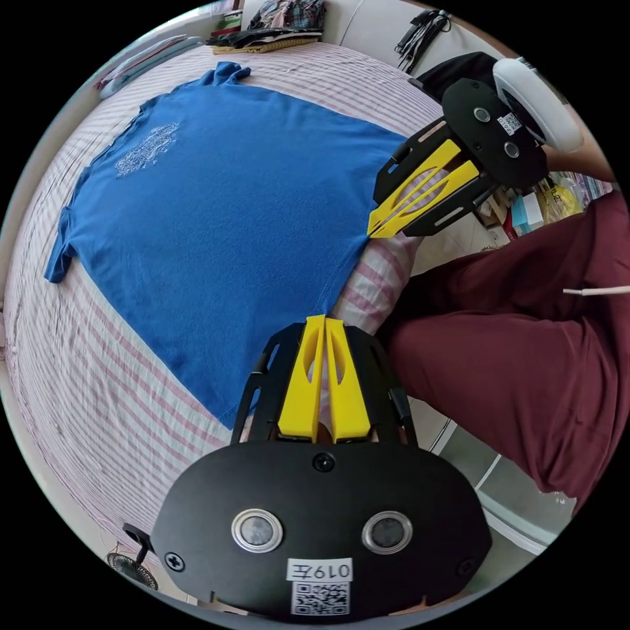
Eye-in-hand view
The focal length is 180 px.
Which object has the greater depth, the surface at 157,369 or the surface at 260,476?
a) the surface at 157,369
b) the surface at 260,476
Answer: a
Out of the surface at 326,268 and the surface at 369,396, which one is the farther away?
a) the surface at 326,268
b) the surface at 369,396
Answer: a
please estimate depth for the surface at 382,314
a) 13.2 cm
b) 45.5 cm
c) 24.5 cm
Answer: c
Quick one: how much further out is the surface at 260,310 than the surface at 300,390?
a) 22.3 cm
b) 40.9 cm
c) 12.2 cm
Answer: c
